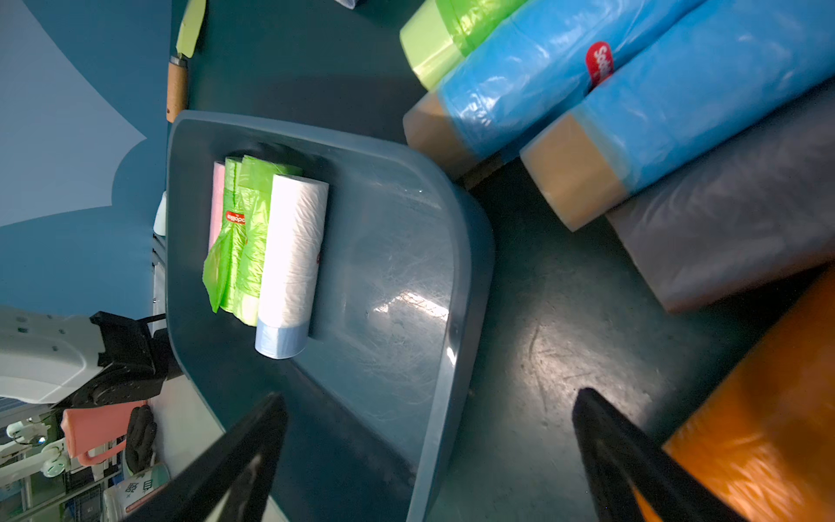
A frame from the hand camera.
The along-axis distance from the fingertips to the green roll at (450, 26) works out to 12.2 cm.
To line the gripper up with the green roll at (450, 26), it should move 1.2 cm to the right and 11.6 cm up.
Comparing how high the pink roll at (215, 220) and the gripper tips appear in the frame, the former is higher.
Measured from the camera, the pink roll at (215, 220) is 32.0 cm away.
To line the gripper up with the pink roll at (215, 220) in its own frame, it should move 22.6 cm to the left and 2.9 cm down.
